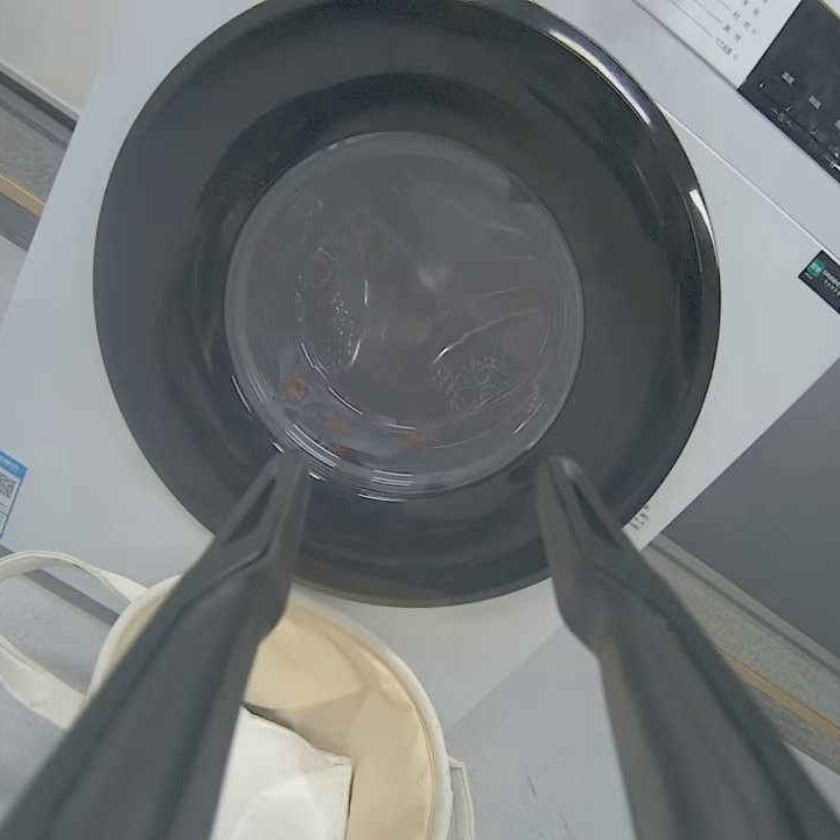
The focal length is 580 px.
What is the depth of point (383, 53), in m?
0.387
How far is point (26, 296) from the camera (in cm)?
50.2
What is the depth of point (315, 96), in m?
0.410
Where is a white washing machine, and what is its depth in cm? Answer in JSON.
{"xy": [457, 237], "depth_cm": 46.7}
